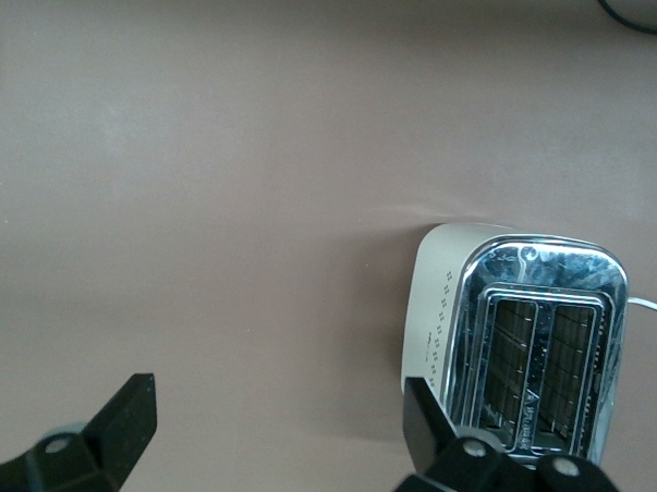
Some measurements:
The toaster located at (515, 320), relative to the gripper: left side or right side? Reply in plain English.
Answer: Relative to the gripper, the toaster located at (515, 320) is on the right.
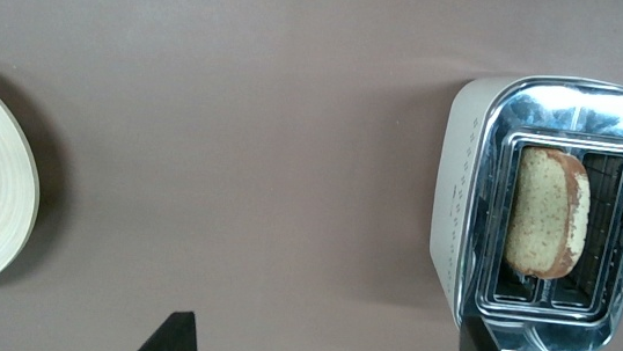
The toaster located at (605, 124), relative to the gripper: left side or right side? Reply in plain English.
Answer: Relative to the gripper, the toaster located at (605, 124) is on the right.
